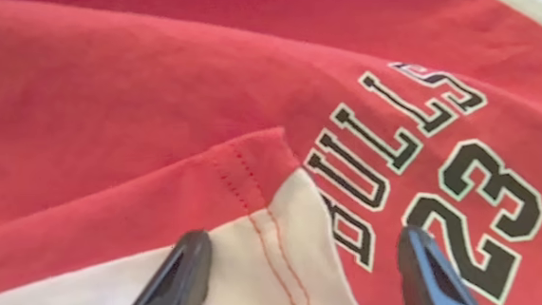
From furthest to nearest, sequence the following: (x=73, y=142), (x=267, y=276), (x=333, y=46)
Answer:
1. (x=333, y=46)
2. (x=73, y=142)
3. (x=267, y=276)

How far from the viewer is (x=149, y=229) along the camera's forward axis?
10.8cm

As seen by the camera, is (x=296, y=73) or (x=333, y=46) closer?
(x=296, y=73)

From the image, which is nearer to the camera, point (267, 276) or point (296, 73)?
point (267, 276)

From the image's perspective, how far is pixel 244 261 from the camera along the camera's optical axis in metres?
0.10

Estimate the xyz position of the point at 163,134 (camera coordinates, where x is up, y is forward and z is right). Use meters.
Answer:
(0.004, 0.124, -0.028)

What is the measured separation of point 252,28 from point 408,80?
5.2 cm

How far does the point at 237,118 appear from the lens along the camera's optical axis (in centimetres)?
12.4

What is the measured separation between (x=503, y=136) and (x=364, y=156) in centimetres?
4.1

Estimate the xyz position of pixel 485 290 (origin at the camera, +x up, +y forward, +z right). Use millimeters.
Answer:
(-34, 111, 53)

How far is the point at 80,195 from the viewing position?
0.12 meters

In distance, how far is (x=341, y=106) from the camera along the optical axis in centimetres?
12.8

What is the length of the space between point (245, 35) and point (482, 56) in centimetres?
7.7

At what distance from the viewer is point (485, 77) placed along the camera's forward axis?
0.15 m

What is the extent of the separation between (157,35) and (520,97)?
4.30 inches

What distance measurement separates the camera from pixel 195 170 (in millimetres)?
116

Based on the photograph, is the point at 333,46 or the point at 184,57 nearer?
the point at 184,57

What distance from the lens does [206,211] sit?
11.2cm

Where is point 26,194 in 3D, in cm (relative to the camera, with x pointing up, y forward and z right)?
(-1.1, 11.8, -6.1)

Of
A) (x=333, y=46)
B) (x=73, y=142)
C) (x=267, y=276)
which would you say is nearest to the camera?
(x=267, y=276)

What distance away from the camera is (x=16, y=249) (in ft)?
0.33

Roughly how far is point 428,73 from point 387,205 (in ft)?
0.15
